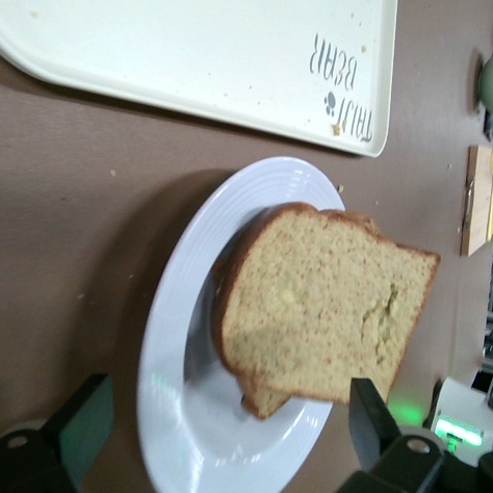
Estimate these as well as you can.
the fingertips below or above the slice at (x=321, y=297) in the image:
below
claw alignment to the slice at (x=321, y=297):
right 4.8 cm / up 2.7 cm
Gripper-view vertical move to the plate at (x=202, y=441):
down
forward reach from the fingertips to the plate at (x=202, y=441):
5.3 cm
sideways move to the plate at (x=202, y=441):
left 2.0 cm
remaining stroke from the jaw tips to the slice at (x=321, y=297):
7.2 cm
